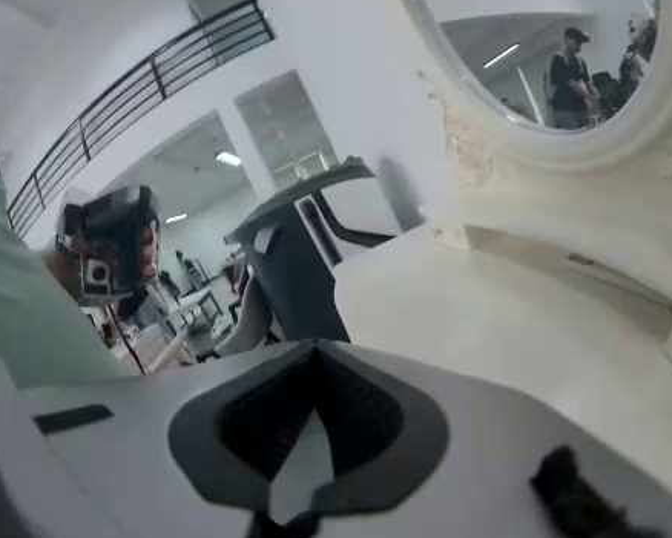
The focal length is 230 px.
Estimate depth: pixel (x=451, y=287). Give it in inches.
17.1 inches

Tell me which of the tabletop seen at (x=513, y=311) and pixel (x=174, y=36) sits nearer to the lens.
The tabletop seen at (x=513, y=311)

whats closer to the camera pixel (x=123, y=258) or pixel (x=353, y=137)
Pixel (x=123, y=258)

Looking at this photo, what's the depth of pixel (x=263, y=17), in inches?
69.9 inches

Range to pixel (x=252, y=85), in inches?
77.6 inches

Please tell me the depth of pixel (x=448, y=32) as seen from the camera. Give it in inches.
12.1 inches

